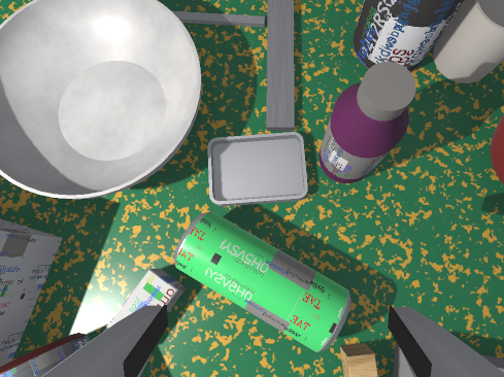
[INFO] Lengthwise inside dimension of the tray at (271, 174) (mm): 82
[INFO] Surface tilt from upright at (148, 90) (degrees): 90
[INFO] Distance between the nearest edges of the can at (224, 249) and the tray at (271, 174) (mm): 12
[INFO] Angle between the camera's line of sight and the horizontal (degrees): 76
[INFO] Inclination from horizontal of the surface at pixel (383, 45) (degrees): 90
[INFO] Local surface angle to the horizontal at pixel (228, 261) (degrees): 1
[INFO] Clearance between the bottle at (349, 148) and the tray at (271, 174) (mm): 14
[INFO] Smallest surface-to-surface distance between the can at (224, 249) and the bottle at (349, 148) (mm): 81
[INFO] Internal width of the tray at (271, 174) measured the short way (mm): 57
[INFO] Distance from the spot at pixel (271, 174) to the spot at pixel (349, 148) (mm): 95
